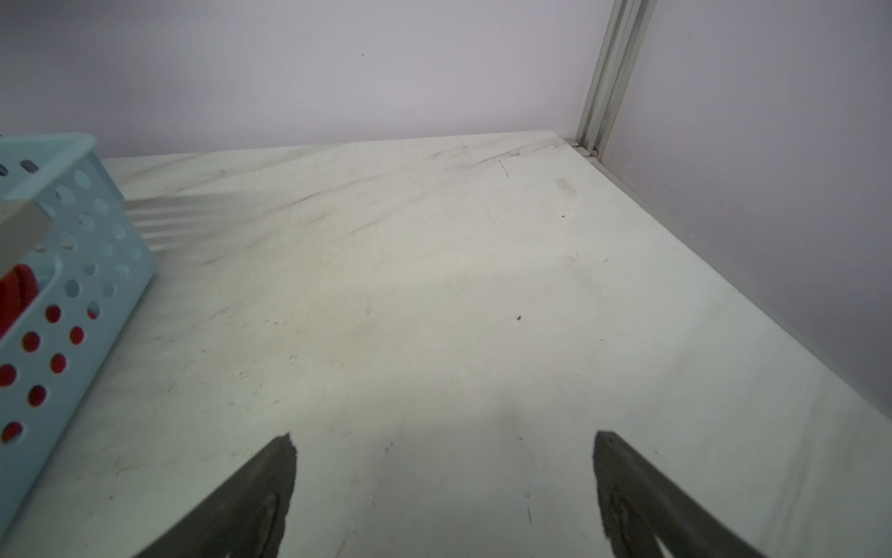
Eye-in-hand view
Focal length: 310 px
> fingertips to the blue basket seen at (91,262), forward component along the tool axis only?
7.9 centimeters.
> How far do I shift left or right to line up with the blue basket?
Left 17.8 centimeters.
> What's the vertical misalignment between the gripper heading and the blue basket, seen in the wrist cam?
Up 2.2 centimeters.
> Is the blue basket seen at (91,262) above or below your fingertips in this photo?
Above.
